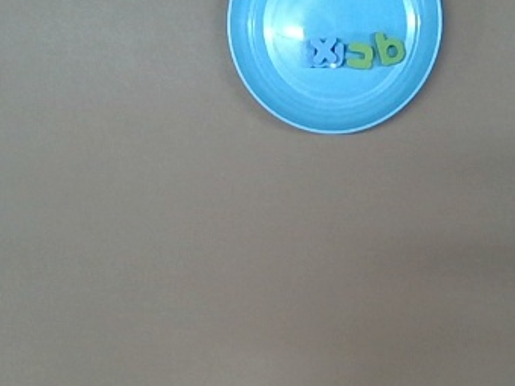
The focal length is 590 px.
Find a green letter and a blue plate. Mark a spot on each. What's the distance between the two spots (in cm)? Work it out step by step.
Green letter: at (390, 46), depth ≈ 56.2 cm
Blue plate: at (335, 3), depth ≈ 55.8 cm
Offset in the image plane ≈ 6.5 cm
Depth offset = 56.2 − 55.8 = 0.4 cm
Straight-line distance = √(offset in the image plane² + depth offset²) = √(6.5² + 0.4²) = 6.5 cm
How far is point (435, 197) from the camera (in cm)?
60.3
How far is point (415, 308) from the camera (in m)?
0.632
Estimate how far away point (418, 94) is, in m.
0.579
